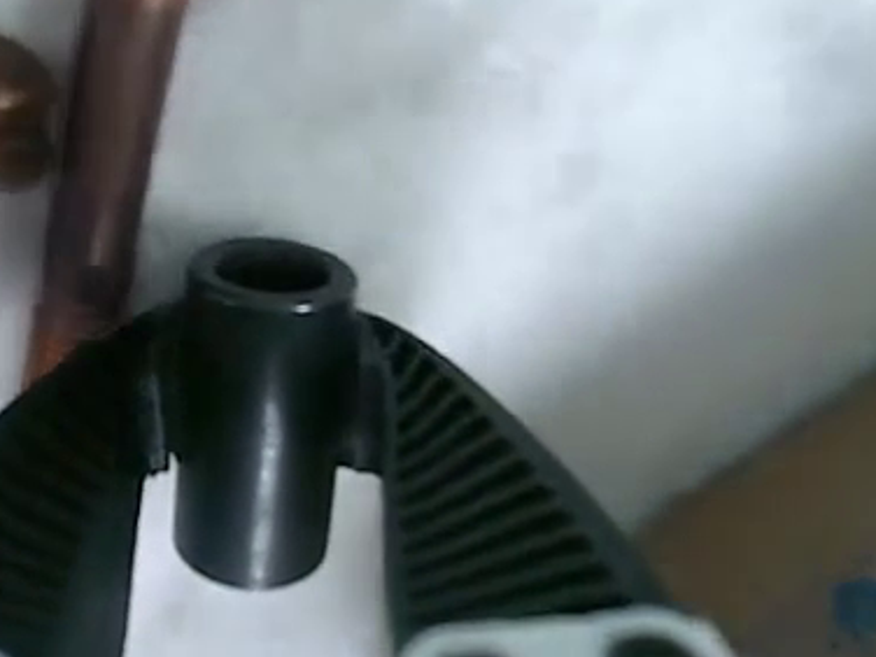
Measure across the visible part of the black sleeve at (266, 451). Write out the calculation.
True size ≈ 3.9 cm
Edges: (251, 590), (289, 240)
Apparent size = √((289 - 251)² + (590 - 240)²) = 352 px
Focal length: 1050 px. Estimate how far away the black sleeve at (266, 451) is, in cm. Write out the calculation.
Depth = focal length · true size / apparent size = 1050 · 3.9 / 352 = 11.6 cm
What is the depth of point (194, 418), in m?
0.116
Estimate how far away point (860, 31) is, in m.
0.116
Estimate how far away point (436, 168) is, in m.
0.120
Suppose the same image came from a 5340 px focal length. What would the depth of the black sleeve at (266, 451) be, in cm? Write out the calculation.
Depth = focal length · true size / apparent size = 5340 · 3.9 / 352 = 59.2 cm
